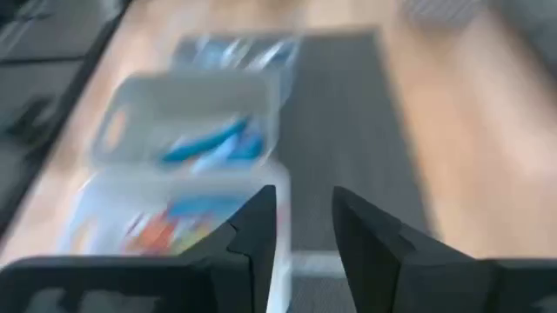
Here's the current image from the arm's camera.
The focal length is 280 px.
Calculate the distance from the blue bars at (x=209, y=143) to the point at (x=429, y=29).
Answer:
16.6 inches
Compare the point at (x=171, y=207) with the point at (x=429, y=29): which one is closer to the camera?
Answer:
the point at (x=171, y=207)
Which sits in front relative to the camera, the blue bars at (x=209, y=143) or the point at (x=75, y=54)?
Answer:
the blue bars at (x=209, y=143)
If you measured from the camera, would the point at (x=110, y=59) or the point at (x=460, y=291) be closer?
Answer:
the point at (x=460, y=291)
